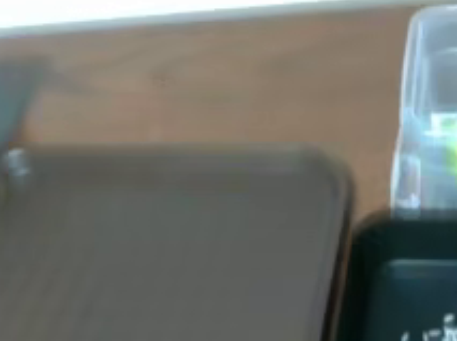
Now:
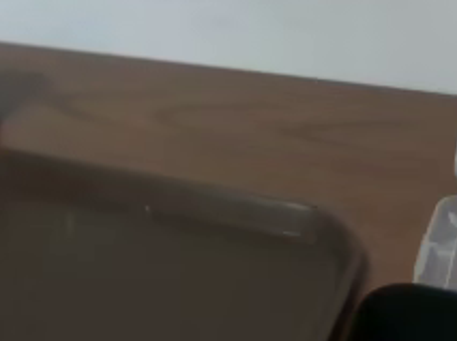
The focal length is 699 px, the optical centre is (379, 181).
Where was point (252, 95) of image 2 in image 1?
[226, 37]
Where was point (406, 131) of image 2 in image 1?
[366, 46]
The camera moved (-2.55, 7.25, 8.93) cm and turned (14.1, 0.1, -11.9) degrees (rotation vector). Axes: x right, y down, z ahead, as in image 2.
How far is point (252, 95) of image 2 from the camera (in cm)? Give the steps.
Match in image 1: (226, 37)
Lens distortion: small
Without the rotation = (226, 37) rotated by (-14.1, -0.1, 11.9) degrees = (243, 182)
Parallax in y = 182 − 95 = 87 px
Pixels from centre = 182 − 181 = 1 px
Depth = (focal length × move down − pixels from centre × move ahead) / parallax = (699 × 7.25 − 1 × 8.93) / 87 = (5067.75 − 8.93) / 87 = 5058.82 / 87 = 58.1 cm
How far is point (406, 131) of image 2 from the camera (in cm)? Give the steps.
Match in image 1: (366, 46)
Lens distortion: small
Without the rotation = (366, 46) rotated by (-14.1, -0.1, 11.9) degrees = (375, 219)
Parallax in y = 219 − 131 = 88 px
Pixels from centre = 219 − 181 = 38 px
Depth = (focal length × move down − pixels from centre × move ahead) / parallax = (699 × 7.25 − 38 × 8.93) / 88 = (5067.75 − 339.34) / 88 = 4728.41 / 88 = 53.7 cm
